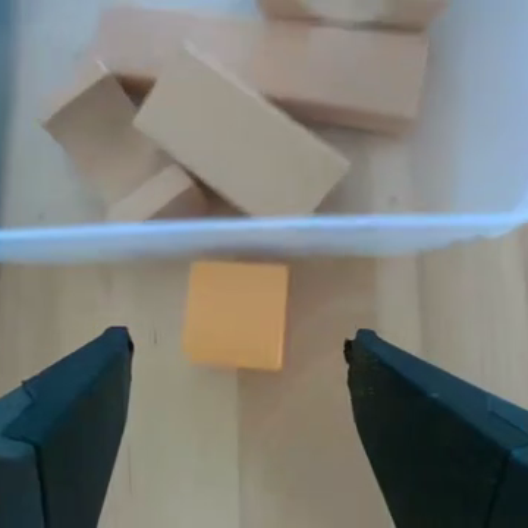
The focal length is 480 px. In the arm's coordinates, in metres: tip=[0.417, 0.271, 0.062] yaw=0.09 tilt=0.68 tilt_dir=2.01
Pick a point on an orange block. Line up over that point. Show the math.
Orange block: pixel (236, 301)
Going straight down, the gripper lands at: (259, 363)
Error right in the image ≈ -0.005 m
Error up in the image ≈ 0.018 m
Image right, in the arm's axes = (cos(yaw), sin(yaw)) = (cos(0.09), sin(0.09)) = (0.996, 0.090)
Image up, in the arm's axes = (-sin(yaw), cos(yaw)) = (-0.090, 0.996)
Move = error right × image right + error up × image up = -0.005 × (0.996, 0.090) + 0.018 × (-0.090, 0.996) = (-0.007, 0.017) m
New position = tip + move = (0.417, 0.271) + (-0.007, 0.017) = (0.410, 0.288) m
Distance to move = √((-0.007)² + 0.017²) = 0.018 m
Lined up already (within 0.02 m)? 0.018 < 0.02, so yes
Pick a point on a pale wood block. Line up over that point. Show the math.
Pale wood block: pixel (115, 156)
Going straight down, the gripper lands at: (259, 363)
Error right in the image ≈ -0.048 m
Error up in the image ≈ 0.075 m
Image right, in the arm's axes = (cos(yaw), sin(yaw)) = (cos(0.09), sin(0.09)) = (0.996, 0.090)
Image up, in the arm's axes = (-sin(yaw), cos(yaw)) = (-0.090, 0.996)
Move = error right × image right + error up × image up = -0.048 × (0.996, 0.090) + 0.075 × (-0.090, 0.996) = (-0.055, 0.070) m
New position = tip + move = (0.417, 0.271) + (-0.055, 0.070) = (0.362, 0.341) m
Distance to move = √((-0.055)² + 0.070²) = 0.089 m
Lined up already (within 0.02 m)? 0.089 ≥ 0.02, so no
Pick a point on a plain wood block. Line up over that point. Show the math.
Plain wood block: pixel (336, 74)
Going straight down, the gripper lands at: (259, 363)
Error right in the image ≈ 0.030 m
Error up in the image ≈ 0.095 m
Image right, in the arm's axes = (cos(yaw), sin(yaw)) = (cos(0.09), sin(0.09)) = (0.996, 0.090)
Image up, in the arm's axes = (-sin(yaw), cos(yaw)) = (-0.090, 0.996)
Move = error right × image right + error up × image up = 0.030 × (0.996, 0.090) + 0.095 × (-0.090, 0.996) = (0.021, 0.097) m
New position = tip + move = (0.417, 0.271) + (0.021, 0.097) = (0.438, 0.368) m
Distance to move = √(0.021² + 0.097²) = 0.099 m
Lined up already (within 0.02 m)? 0.099 ≥ 0.02, so no
